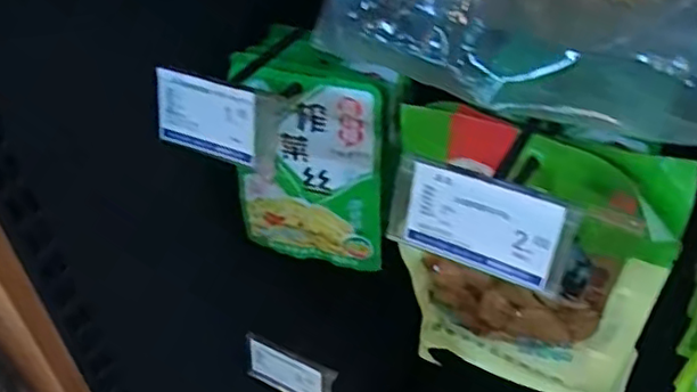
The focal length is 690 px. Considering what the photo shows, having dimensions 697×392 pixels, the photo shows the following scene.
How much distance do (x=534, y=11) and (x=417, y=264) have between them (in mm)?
224

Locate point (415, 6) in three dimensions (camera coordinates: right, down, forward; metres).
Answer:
(0.024, -0.068, 0.251)

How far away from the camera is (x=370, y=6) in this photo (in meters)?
0.25

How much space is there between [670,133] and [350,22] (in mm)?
118

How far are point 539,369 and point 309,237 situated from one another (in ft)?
0.60

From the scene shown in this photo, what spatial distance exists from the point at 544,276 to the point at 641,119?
76mm

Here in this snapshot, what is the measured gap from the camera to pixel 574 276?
0.38m

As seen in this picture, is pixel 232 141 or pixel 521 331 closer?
pixel 232 141

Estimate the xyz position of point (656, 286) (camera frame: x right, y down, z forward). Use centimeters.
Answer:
(16.3, 4.8, 37.1)

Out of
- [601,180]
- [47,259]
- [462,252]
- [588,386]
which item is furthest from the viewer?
[588,386]

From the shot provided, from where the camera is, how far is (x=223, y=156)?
1.224ft

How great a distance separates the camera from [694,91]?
23.7cm

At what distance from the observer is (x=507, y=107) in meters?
0.26

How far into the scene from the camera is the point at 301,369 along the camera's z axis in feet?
1.73

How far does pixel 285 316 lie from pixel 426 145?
74.9 centimetres

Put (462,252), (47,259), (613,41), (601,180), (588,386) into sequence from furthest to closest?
(588,386) > (47,259) > (601,180) > (462,252) > (613,41)

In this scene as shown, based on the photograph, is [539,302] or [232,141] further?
[539,302]

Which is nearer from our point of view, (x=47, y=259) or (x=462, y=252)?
(x=462, y=252)

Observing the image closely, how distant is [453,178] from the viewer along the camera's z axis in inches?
11.73

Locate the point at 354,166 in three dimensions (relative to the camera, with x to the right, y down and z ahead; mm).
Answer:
(4, -19, 445)

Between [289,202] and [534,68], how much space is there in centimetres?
25.5

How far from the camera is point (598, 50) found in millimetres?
248

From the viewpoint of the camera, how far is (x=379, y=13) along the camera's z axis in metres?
0.25
